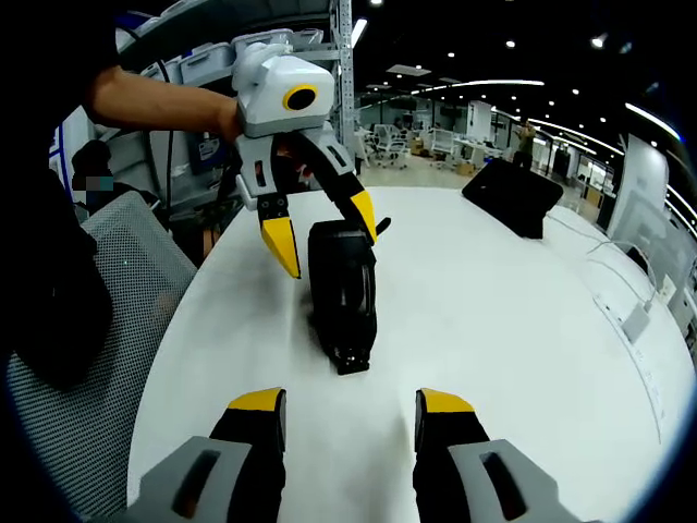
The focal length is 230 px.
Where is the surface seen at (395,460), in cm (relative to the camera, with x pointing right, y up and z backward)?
(2.9, -11.9, -11.2)

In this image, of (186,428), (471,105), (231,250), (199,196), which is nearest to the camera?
(186,428)

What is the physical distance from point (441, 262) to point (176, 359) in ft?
1.059

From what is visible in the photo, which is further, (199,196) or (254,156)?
(199,196)

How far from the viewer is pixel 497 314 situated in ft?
0.679

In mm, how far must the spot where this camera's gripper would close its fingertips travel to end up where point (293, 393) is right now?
61

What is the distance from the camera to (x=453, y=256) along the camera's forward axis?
0.954 ft

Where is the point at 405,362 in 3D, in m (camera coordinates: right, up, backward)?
(0.044, -0.069, -0.173)

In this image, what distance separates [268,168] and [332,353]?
0.163m

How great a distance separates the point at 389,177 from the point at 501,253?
310.6 cm

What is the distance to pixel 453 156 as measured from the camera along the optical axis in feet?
11.593

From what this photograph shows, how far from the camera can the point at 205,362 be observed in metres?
0.169

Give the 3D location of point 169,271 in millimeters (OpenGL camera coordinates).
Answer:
(-248, 7, -243)

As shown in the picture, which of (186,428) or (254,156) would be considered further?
(254,156)

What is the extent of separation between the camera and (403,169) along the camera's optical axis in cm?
346.0

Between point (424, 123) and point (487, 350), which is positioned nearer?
point (487, 350)

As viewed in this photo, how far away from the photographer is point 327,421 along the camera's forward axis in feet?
0.449

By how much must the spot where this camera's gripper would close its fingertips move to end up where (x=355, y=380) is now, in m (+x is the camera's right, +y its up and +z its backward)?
(-0.001, -0.017, -0.037)

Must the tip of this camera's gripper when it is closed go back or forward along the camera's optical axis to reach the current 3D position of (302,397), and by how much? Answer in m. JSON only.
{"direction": "forward", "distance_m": 0.026}

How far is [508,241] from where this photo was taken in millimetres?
330

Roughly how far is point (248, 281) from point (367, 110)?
5.621m

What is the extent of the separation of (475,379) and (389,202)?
0.376m

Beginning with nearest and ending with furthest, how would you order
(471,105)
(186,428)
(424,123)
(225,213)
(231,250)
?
(186,428), (231,250), (225,213), (471,105), (424,123)

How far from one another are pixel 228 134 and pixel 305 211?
0.866ft

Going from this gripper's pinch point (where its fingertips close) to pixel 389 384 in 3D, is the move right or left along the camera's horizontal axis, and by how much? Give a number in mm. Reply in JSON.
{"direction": "right", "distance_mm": 25}

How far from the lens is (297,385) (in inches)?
6.26

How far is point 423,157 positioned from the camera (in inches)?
164.46
